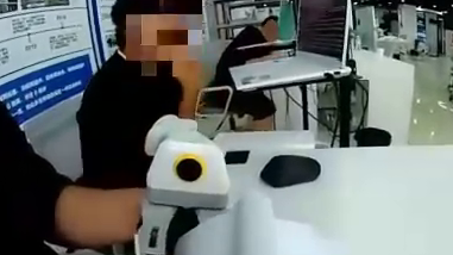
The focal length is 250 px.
<question>From the image, estimate how long the dark mouse really is. (in centimeters)</question>
<answer>10.0</answer>
<question>Could you check which is nearer to the camera, the dark mouse or the laptop?</question>
<answer>dark mouse</answer>
